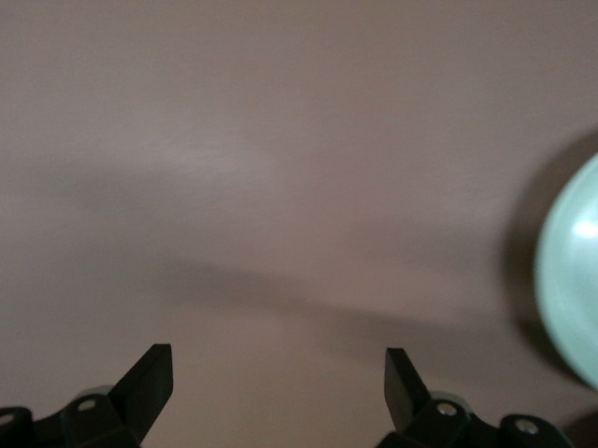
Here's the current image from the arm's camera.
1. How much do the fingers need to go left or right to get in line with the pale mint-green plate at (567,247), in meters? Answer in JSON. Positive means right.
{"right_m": 0.190}
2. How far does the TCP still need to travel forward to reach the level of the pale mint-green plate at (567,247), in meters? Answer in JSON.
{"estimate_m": 0.083}
